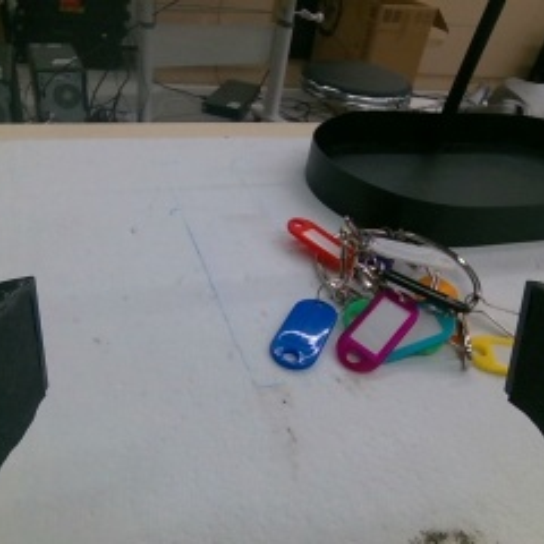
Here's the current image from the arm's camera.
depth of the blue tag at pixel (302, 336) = 22.7 centimetres
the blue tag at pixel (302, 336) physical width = 2.0 centimetres
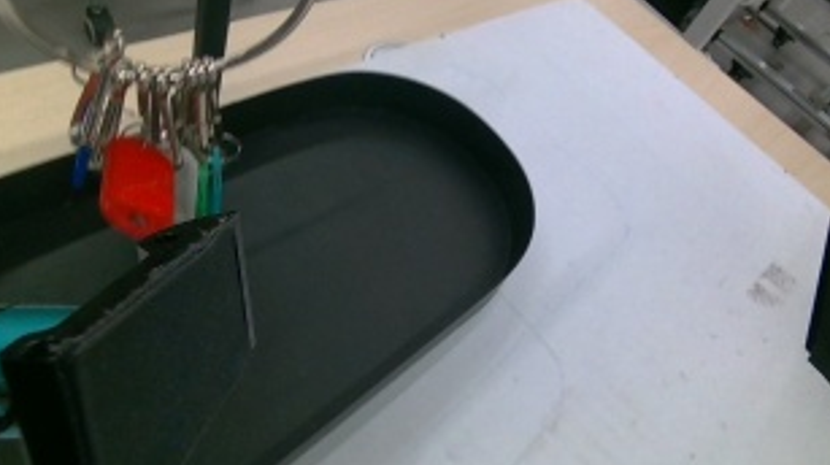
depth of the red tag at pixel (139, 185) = 18.4 centimetres
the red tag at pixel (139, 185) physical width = 2.2 centimetres
